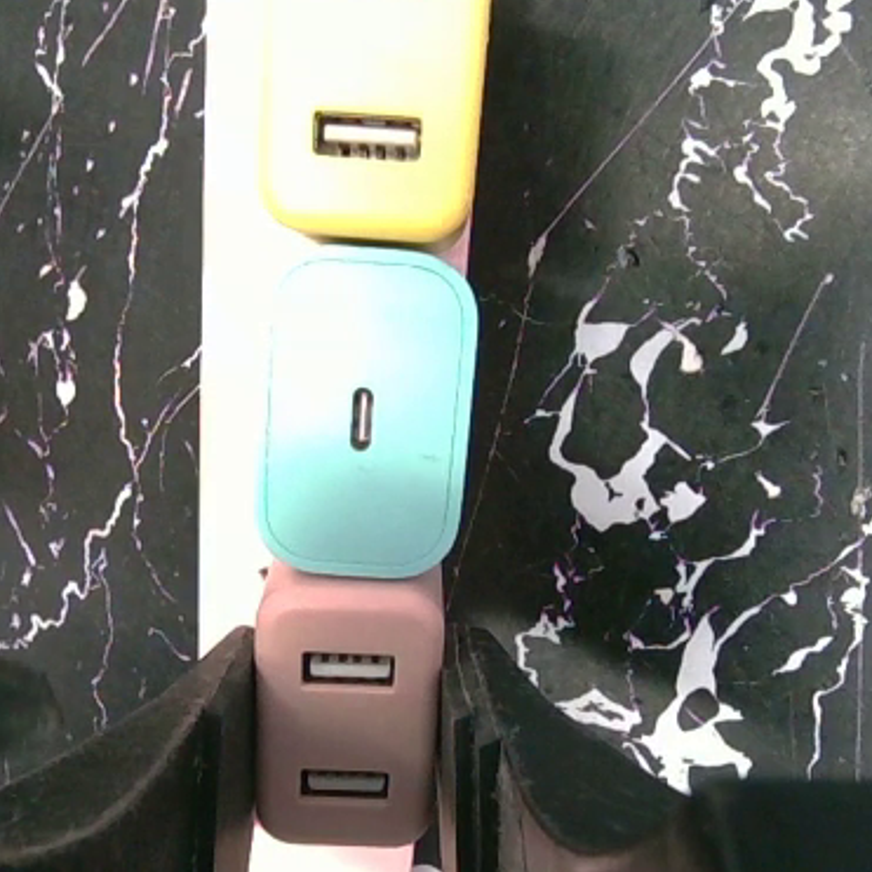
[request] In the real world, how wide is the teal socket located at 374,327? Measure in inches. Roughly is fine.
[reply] 1 inch
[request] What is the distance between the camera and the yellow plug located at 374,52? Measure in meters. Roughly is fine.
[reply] 0.10 meters
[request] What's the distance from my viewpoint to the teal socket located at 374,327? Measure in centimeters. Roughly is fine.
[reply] 11 centimeters
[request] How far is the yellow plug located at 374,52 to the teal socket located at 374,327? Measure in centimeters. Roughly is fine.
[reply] 3 centimeters
